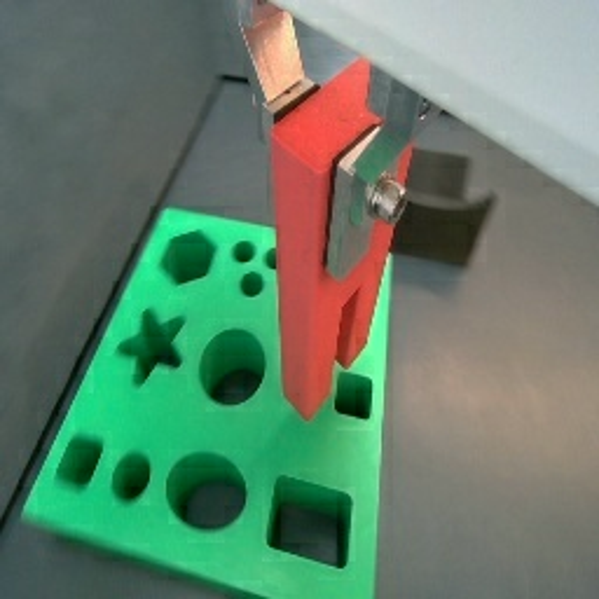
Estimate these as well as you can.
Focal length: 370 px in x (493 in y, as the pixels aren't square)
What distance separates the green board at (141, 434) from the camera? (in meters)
0.266 m

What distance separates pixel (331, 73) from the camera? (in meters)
0.554 m

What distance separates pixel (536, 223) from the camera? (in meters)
0.436 m

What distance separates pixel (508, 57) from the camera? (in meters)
0.063 m

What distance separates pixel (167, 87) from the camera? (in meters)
0.486 m

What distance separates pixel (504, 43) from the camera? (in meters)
0.062 m

